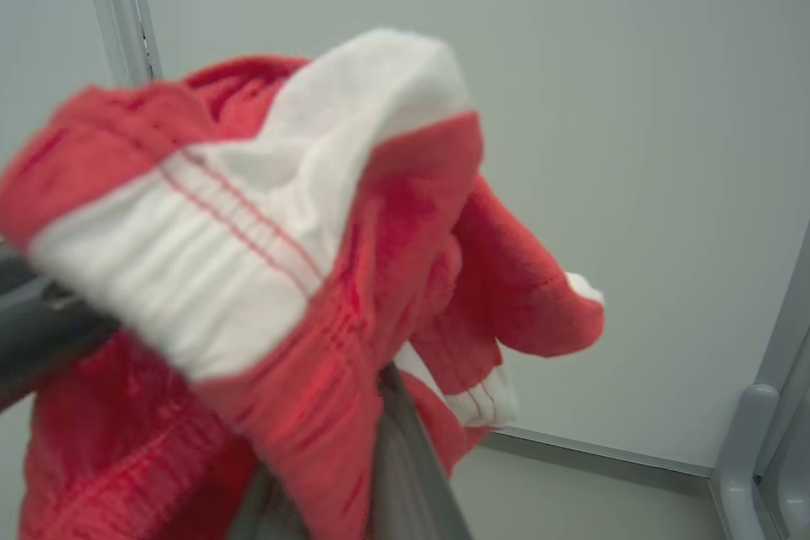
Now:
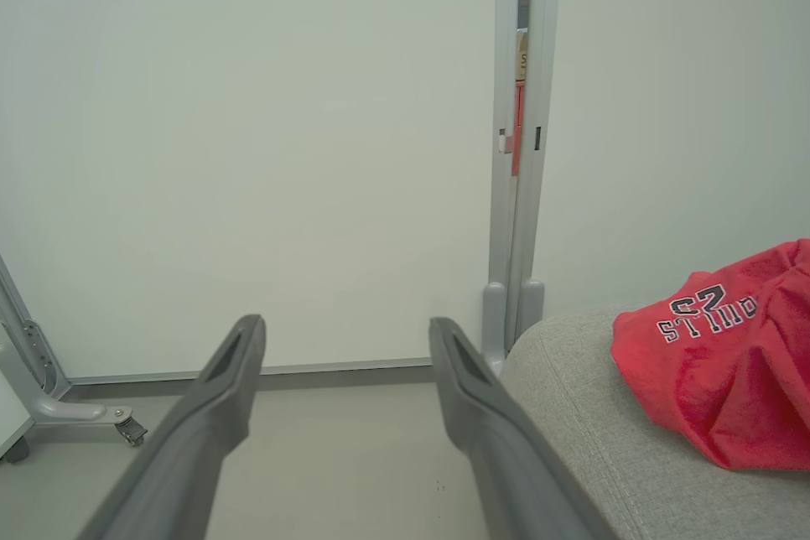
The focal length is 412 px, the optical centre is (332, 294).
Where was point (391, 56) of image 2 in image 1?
[687, 69]
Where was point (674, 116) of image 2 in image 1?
out of view
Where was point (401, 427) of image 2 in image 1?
[580, 530]
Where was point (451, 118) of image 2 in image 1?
[759, 158]
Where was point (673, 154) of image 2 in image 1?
out of view
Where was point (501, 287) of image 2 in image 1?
[773, 393]
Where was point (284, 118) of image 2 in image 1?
[517, 135]
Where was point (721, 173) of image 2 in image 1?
out of view
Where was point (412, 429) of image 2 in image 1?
[595, 539]
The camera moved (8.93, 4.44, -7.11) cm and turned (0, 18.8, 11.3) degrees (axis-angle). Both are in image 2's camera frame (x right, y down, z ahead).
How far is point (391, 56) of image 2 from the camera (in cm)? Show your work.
Same point in image 1: (687, 69)
Lens distortion: too large to triangulate
Depth ≈ 60.1 cm
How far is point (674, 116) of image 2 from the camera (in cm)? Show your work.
Same point in image 1: out of view, so can't triangulate
Depth ≈ 59.5 cm
